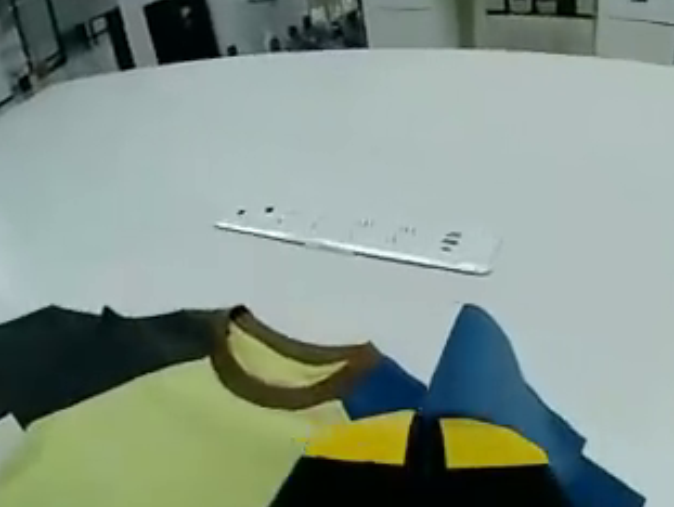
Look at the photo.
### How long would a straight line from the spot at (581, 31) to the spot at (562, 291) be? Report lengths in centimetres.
398.7 cm.

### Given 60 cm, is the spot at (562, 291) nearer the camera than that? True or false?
True.

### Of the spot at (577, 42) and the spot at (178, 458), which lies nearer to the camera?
The spot at (178, 458).

